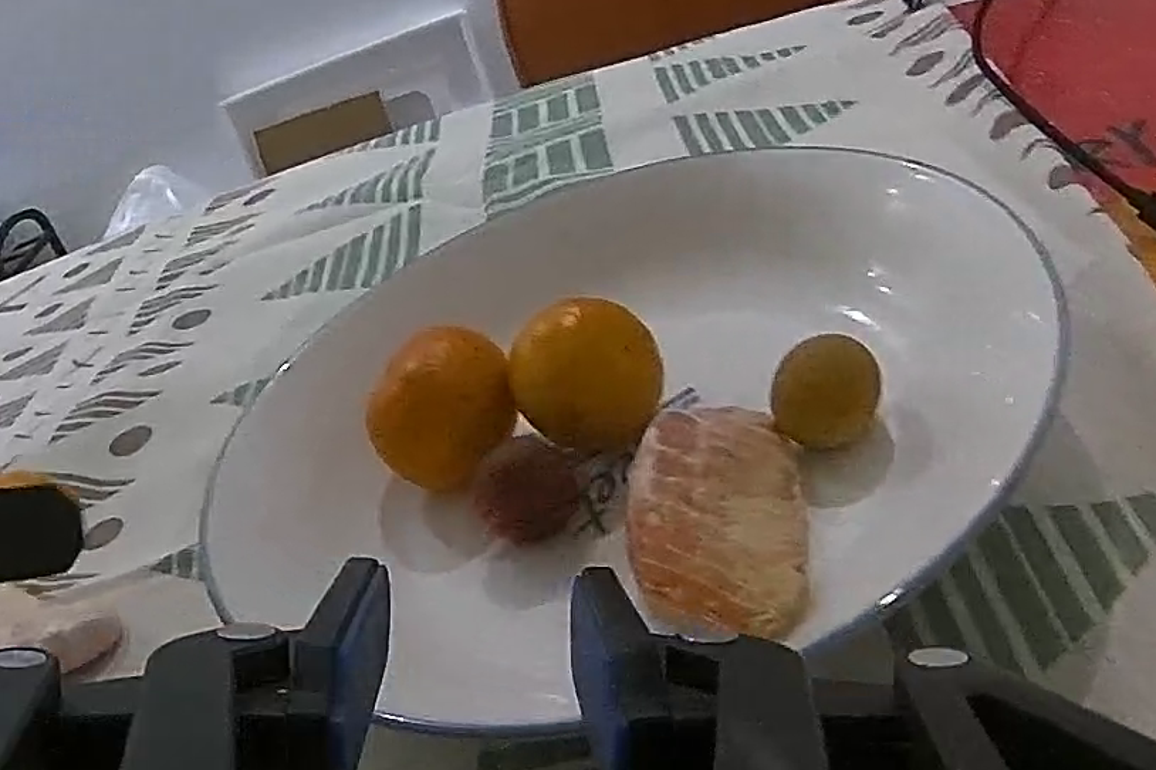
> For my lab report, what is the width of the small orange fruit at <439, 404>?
42 mm
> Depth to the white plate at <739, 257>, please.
301 mm
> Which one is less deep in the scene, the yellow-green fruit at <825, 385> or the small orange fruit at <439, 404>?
The yellow-green fruit
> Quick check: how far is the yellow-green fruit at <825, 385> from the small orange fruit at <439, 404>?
95 mm
